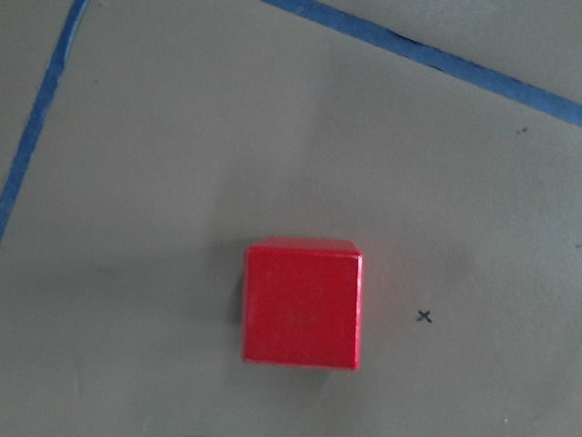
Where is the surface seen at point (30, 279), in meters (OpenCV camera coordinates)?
(-0.151, 0.036, 0.242)

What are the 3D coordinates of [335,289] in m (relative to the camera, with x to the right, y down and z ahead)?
(0.018, 0.030, 0.175)

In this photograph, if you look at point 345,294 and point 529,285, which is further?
point 529,285

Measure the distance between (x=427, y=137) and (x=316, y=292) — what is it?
0.104 meters

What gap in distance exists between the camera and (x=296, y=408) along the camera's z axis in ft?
0.760

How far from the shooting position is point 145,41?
0.753 feet

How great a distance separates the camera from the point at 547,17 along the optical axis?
211 mm

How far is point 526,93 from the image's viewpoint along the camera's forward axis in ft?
0.700

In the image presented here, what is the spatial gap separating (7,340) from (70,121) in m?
0.133

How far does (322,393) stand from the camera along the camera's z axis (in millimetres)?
230

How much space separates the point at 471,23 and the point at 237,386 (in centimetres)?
22.9

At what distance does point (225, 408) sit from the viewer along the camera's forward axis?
0.771ft

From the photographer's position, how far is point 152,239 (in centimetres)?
23.4

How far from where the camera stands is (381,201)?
0.222 metres

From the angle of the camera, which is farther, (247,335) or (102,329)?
(102,329)

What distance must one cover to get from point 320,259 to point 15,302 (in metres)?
0.188

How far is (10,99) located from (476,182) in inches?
10.26

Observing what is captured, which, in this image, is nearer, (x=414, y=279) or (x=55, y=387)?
(x=414, y=279)

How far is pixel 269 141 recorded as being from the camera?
0.226 meters

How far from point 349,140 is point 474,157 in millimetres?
65

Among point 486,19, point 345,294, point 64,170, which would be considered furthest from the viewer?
point 64,170

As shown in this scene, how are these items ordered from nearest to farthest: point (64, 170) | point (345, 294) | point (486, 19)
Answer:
point (345, 294), point (486, 19), point (64, 170)

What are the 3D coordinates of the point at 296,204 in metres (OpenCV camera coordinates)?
(0.002, -0.007, 0.226)
